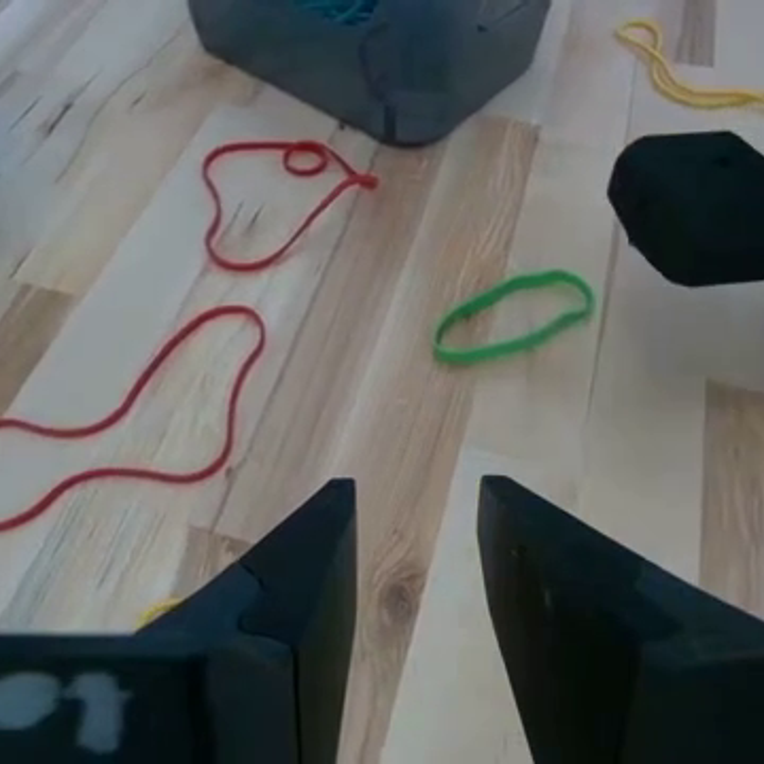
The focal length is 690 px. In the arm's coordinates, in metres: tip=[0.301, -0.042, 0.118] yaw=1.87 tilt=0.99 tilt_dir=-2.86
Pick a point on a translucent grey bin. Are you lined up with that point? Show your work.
Translucent grey bin: pixel (391, 62)
Going straight down, the gripper lands at: (385, 698)
Error right in the picture ≈ 0.006 m
Error up in the picture ≈ 0.262 m
Picture right, in the arm's axes = (cos(yaw), sin(yaw)) = (cos(1.87), sin(1.87)) = (-0.295, 0.956)
Picture up, in the arm's axes = (-sin(yaw), cos(yaw)) = (-0.956, -0.295)
Move = error right × picture right + error up × picture up = 0.006 × (-0.295, 0.956) + 0.262 × (-0.956, -0.295) = (-0.252, -0.072) m
Goal = tip + move = (0.301, -0.042) + (-0.252, -0.072) = (0.049, -0.114) m
Distance to move = √((-0.252)² + (-0.072)²) = 0.262 m
Lined up (within 0.02 m)? 0.262 ≥ 0.02, so no
